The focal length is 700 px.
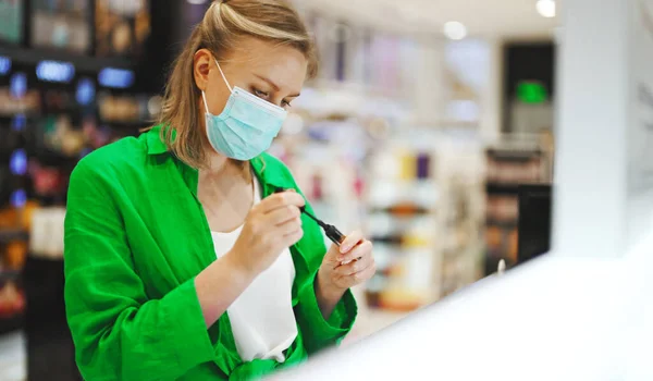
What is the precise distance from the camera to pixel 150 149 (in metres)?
1.07

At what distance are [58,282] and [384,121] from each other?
6.82 metres

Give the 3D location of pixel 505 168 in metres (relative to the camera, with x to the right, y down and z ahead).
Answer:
(2.09, -0.26, 8.11)

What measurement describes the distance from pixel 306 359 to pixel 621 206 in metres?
1.38

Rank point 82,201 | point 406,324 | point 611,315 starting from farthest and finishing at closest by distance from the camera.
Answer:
point 611,315 > point 406,324 > point 82,201

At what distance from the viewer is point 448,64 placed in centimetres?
1288

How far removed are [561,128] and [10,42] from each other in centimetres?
492

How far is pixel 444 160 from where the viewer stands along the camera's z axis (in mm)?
6500

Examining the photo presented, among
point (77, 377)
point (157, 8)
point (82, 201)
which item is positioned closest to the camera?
point (82, 201)

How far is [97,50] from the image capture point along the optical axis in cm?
638

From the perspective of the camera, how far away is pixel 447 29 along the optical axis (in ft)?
38.3

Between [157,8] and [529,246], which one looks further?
[157,8]

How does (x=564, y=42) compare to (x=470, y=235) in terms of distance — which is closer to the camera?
(x=564, y=42)

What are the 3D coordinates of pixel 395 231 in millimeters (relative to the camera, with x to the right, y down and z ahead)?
(630, 372, 6344)

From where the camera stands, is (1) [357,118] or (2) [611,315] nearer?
(2) [611,315]

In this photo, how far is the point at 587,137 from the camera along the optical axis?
2.17 m

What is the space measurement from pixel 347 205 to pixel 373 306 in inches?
81.1

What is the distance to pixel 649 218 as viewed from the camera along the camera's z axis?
3.05m

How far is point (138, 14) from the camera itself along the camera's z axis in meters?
6.25

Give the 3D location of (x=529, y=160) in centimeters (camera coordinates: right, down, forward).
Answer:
(234, -35, 803)

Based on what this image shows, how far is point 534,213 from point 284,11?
1.36m

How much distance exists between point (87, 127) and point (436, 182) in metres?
3.22

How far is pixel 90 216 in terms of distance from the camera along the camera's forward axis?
3.25 feet
